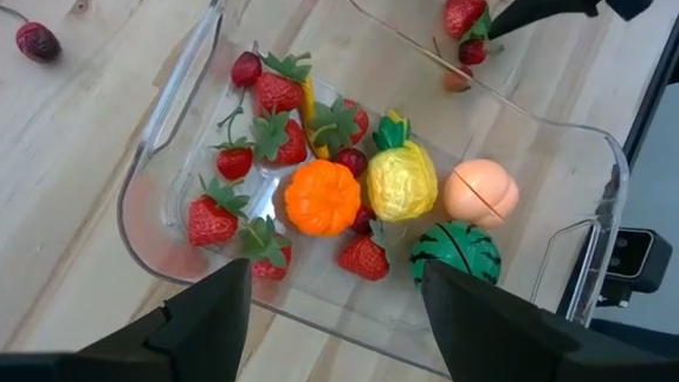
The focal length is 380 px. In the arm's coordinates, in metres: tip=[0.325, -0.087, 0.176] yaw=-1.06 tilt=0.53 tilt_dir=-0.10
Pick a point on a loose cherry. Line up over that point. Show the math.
Loose cherry: at (37, 41)
Going straight down, the gripper lands at: (242, 253)
Offset right in the image ≈ -0.125 m
Offset up in the image ≈ 0.126 m
Image right, in the arm's axes = (cos(yaw), sin(yaw)) = (cos(-1.06), sin(-1.06)) = (0.489, -0.872)
Image up, in the arm's axes = (-sin(yaw), cos(yaw)) = (0.872, 0.489)
Move = offset right × image right + offset up × image up = -0.125 × (0.489, -0.872) + 0.126 × (0.872, 0.489) = (0.049, 0.171) m
New position = tip + move = (0.325, -0.087) + (0.049, 0.171) = (0.374, 0.084) m
Distance to move = √(0.049² + 0.171²) = 0.178 m
Lined up before moving (within 0.02 m)? 0.178 ≥ 0.02, so no
